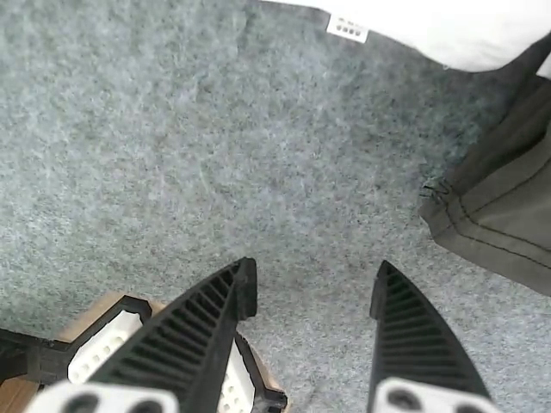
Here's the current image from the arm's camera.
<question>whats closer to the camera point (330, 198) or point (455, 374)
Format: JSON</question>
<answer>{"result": "point (455, 374)"}</answer>
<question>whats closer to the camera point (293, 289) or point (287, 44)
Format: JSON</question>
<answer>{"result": "point (287, 44)"}</answer>
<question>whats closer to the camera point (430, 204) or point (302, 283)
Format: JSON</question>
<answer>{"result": "point (430, 204)"}</answer>
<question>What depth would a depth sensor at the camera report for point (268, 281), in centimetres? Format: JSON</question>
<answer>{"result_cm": 20.5}</answer>
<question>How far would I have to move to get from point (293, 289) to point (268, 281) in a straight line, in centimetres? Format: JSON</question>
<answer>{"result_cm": 1.4}</answer>
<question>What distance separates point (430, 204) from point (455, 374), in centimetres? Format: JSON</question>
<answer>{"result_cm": 9.8}</answer>
